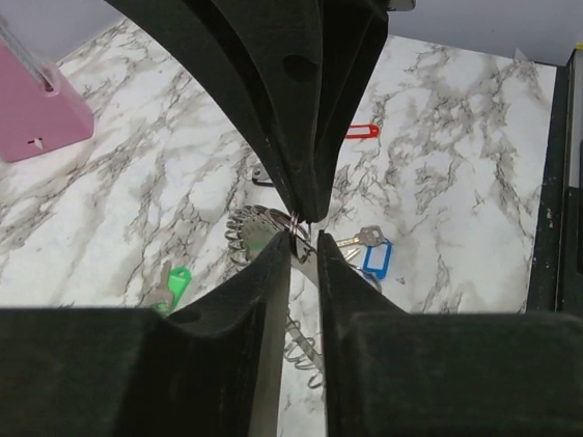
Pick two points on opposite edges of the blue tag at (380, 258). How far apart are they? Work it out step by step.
Actual span ≈ 2.3 cm
Edges: (365, 254), (389, 261)
Span in the image = sqrt((389 - 365)^2 + (261 - 254)^2) = 25 px
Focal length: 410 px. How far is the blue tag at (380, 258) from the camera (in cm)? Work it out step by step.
Distance from the camera = focal length * actual span / span in the image = 410 * 2.3 / 25 = 37.7 cm
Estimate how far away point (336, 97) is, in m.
0.133
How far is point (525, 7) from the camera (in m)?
0.595
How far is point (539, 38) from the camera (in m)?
0.619
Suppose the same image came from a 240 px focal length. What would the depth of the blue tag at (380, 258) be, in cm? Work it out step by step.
Distance from the camera = focal length * actual span / span in the image = 240 * 2.3 / 25 = 22.1 cm
